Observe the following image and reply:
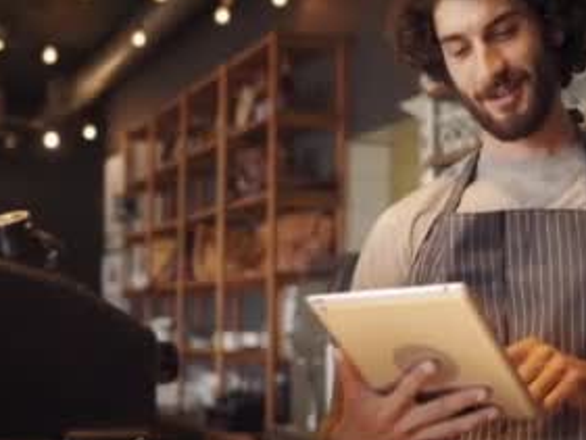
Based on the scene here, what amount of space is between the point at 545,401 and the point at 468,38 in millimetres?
625

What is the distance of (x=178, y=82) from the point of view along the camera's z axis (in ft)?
33.7

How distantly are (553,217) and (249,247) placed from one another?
18.7 ft

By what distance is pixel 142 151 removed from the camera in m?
11.2

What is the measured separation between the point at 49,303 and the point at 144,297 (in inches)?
378

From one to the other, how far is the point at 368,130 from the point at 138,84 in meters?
5.84

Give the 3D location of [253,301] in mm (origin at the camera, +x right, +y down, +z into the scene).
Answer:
(-251, 522, 8298)

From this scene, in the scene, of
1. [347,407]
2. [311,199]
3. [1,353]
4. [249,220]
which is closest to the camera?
[1,353]

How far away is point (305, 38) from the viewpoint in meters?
6.55

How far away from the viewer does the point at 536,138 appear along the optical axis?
199cm

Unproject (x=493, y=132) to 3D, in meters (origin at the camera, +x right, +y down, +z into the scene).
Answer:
(0.31, -0.13, 1.95)

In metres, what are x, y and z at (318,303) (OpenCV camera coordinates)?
(0.03, 0.10, 1.54)

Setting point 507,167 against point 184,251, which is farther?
point 184,251

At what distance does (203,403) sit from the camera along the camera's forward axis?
8560 millimetres

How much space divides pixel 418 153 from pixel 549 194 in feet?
14.8

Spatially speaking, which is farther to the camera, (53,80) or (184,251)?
(53,80)

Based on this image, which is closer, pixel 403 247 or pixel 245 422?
pixel 403 247

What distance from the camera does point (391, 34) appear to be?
2274 mm

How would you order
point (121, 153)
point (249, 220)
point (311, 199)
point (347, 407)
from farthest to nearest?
point (121, 153) > point (249, 220) > point (311, 199) > point (347, 407)

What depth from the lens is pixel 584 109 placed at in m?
3.92

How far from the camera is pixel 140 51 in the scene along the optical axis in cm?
1012

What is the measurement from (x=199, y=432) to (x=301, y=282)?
2.11m

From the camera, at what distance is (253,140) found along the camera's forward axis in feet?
24.9
